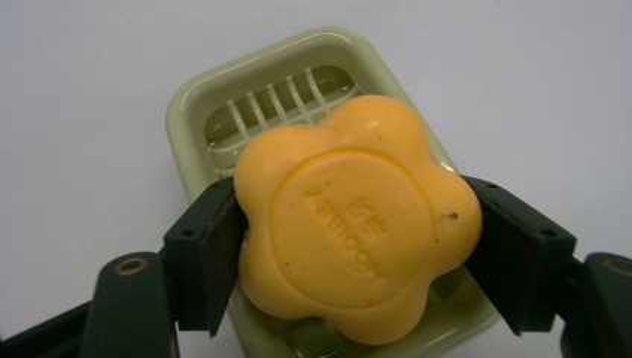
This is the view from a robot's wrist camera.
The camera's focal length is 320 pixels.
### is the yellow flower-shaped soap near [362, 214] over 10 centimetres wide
nope

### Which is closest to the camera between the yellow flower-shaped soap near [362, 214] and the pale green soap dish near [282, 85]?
yellow flower-shaped soap

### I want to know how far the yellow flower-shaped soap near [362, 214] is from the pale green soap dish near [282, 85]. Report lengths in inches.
3.4

